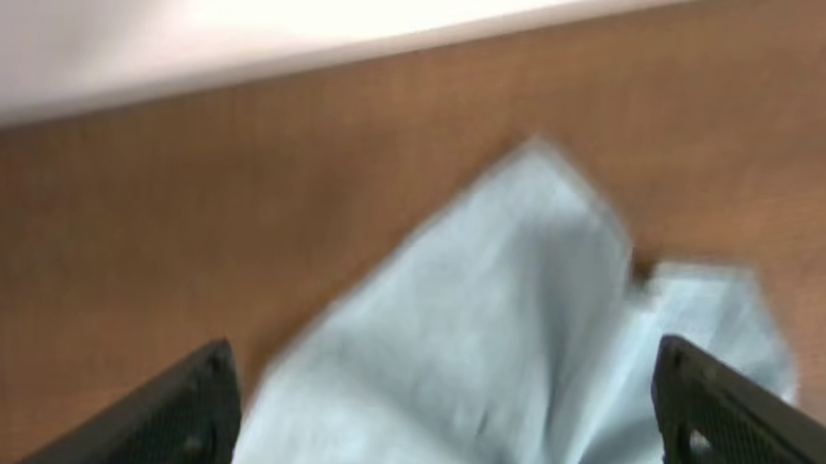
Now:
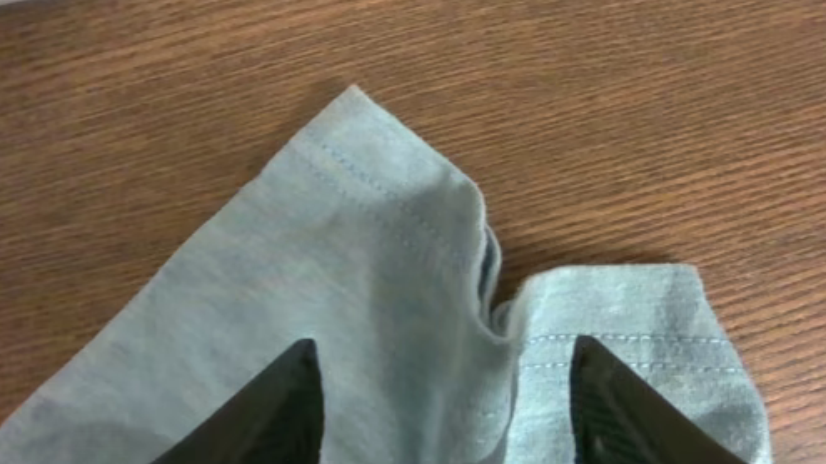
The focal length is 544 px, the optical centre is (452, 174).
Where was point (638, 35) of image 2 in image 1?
[712, 126]
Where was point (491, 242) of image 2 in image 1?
[605, 257]
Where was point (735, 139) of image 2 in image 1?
[776, 202]
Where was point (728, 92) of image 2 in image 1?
[774, 169]
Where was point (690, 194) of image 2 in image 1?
[741, 237]
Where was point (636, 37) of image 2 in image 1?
[711, 127]
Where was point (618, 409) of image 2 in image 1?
on the gripper
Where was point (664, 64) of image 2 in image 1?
[730, 147]
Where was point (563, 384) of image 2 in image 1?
[648, 352]
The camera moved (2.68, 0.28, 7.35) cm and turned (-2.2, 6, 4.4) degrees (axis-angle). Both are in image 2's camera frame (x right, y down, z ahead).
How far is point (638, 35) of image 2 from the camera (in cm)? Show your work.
Match in image 1: (712, 126)
Lens distortion: small
Corrected for the turn = (712, 126) rotated by (2.2, -6, -4.4) degrees = (641, 90)
Disparity in y = 90 - 35 = 55 px
Pixels from centre = 90 - 174 = -84 px
Depth = (focal length * move down - pixels from centre * move ahead) / disparity = (544 * 0.28 - (-84) * 7.35) / 55 = (152.32 - (-617.4)) / 55 = 769.72 / 55 = 14.0 cm
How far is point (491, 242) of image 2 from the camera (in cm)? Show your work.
Match in image 1: (605, 257)
Lens distortion: small
Corrected for the turn = (605, 257) rotated by (2.2, -6, -4.4) degrees = (549, 225)
Disparity in x = 549 - 491 = 58 px
Pixels from centre = 549 - 452 = 97 px
Depth = (focal length * move right - pixels from centre * move ahead) / disparity = (544 * 2.68 - 97 * 7.35) / 58 = (1457.92 - 712.95) / 58 = 744.97 / 58 = 12.8 cm
